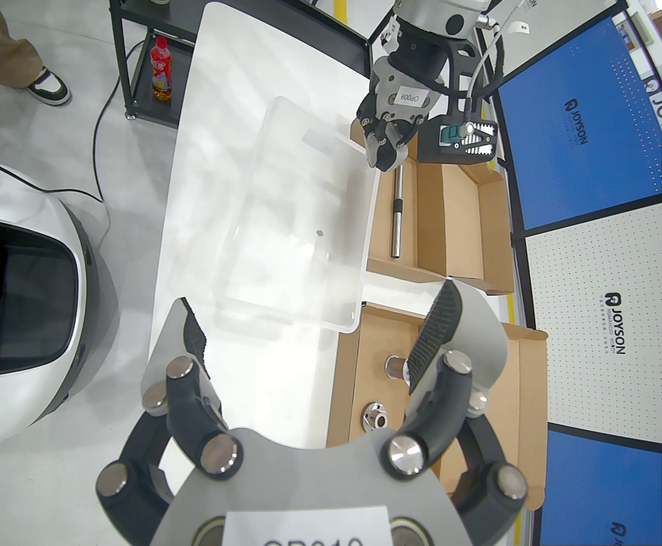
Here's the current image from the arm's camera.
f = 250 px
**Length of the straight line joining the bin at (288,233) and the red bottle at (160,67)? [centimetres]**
85.1 centimeters.

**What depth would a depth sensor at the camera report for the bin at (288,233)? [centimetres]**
41.0 centimeters.

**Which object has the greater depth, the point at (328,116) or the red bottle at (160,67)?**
The red bottle at (160,67).

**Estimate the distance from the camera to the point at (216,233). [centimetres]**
34.4 centimeters.

